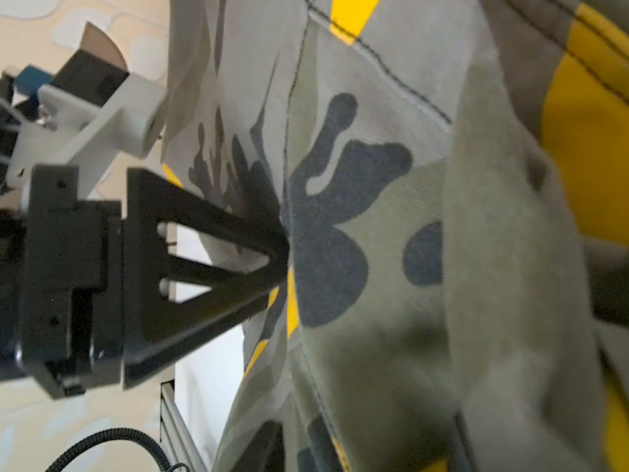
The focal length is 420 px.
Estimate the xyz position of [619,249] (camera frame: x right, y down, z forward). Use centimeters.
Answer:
(6.1, 0.2, 7.7)

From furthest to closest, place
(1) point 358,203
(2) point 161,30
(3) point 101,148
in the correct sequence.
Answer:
(2) point 161,30 → (3) point 101,148 → (1) point 358,203

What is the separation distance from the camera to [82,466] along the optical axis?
0.60 m

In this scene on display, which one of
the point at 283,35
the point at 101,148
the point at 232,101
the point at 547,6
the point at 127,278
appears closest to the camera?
the point at 547,6

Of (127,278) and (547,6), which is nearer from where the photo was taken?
(547,6)

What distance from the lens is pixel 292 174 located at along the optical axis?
13.2 centimetres

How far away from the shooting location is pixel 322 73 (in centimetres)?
12.5

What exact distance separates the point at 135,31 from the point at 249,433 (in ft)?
1.88

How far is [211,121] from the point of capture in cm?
22.2

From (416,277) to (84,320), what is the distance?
0.13 meters

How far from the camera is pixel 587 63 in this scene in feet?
0.27

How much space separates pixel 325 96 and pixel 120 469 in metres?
0.65

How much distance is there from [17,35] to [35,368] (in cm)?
51.6

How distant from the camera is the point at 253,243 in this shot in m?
0.20

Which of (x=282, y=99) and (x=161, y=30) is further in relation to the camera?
(x=161, y=30)

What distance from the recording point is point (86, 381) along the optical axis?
0.17m

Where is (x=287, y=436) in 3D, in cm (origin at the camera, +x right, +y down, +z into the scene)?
(-0.6, 4.7, 11.1)

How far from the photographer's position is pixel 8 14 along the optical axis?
516 mm

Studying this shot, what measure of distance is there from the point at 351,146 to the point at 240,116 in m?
0.09

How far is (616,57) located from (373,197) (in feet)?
0.20

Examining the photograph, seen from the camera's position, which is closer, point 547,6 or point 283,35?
point 547,6

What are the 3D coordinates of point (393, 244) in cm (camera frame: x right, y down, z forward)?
(2.1, 0.2, 10.8)

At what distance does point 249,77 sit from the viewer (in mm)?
179
